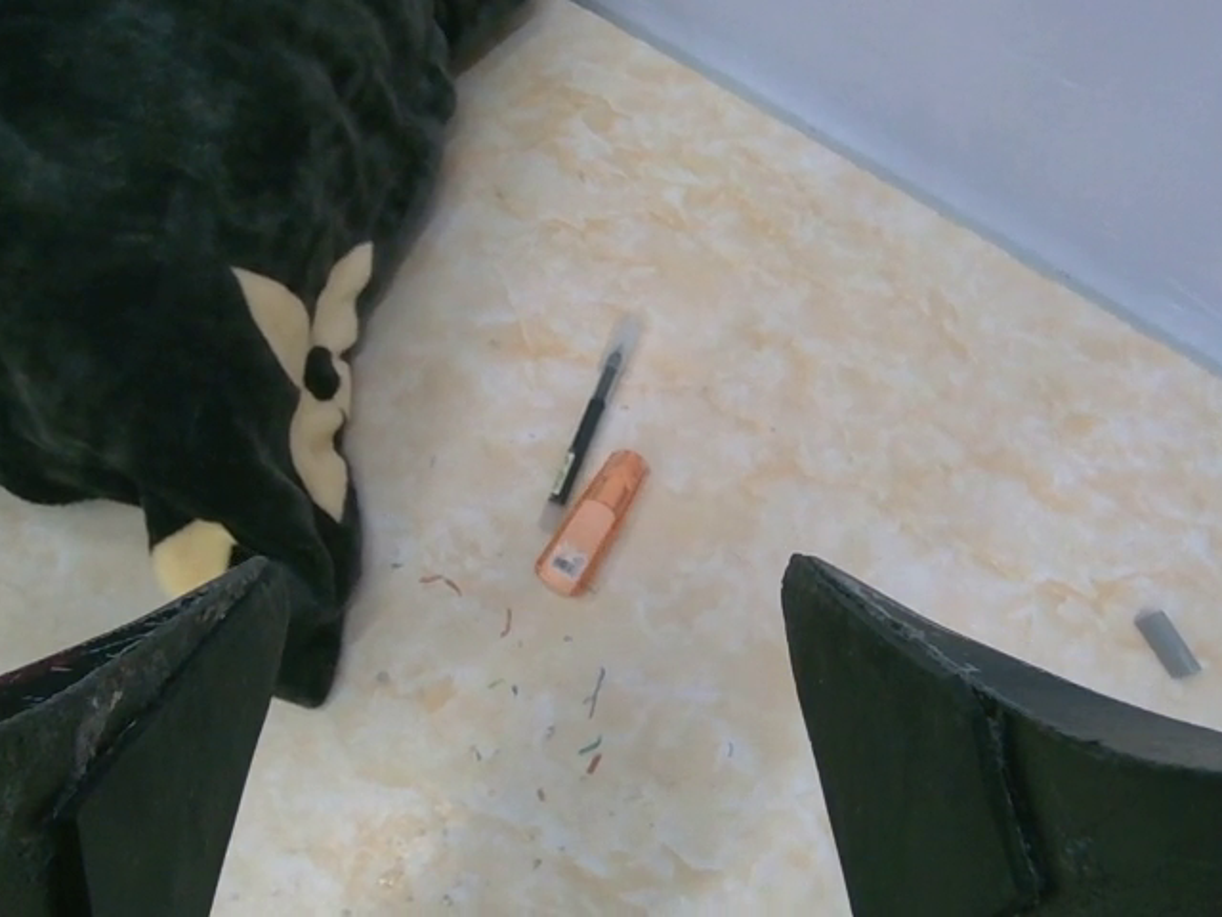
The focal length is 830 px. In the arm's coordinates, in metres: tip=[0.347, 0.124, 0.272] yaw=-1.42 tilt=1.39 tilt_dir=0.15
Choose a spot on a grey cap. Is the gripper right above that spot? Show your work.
Grey cap: pixel (1167, 642)
Where the gripper would land: (551, 792)
Error right in the image ≈ 0.293 m
Error up in the image ≈ 0.062 m
Image right, in the arm's axes = (cos(yaw), sin(yaw)) = (cos(-1.42), sin(-1.42)) = (0.150, -0.989)
Image up, in the arm's axes = (-sin(yaw), cos(yaw)) = (0.989, 0.150)
Move = error right · image right + error up · image up = 0.293 · (0.150, -0.989) + 0.062 · (0.989, 0.150) = (0.105, -0.280) m
New position = tip + move = (0.347, 0.124) + (0.105, -0.280) = (0.452, -0.156) m
Distance to move = √(0.105² + (-0.280)²) = 0.299 m
Lined up (within 0.02 m)? 0.299 ≥ 0.02, so no
